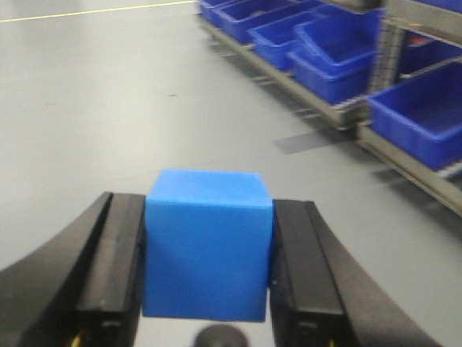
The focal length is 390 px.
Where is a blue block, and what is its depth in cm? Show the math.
Pixel: (205, 243)
Endpoints: (204, 318), (210, 171)
Size in the image = sqrt((210 - 204)^2 + (318 - 171)^2) = 147 px
True size ≈ 4.6 cm
Distance = focal length * true size / size in the image = 390 * 4.6 / 147 = 12.2 cm
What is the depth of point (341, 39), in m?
1.946
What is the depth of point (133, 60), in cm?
283.5
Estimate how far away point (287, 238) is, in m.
0.104
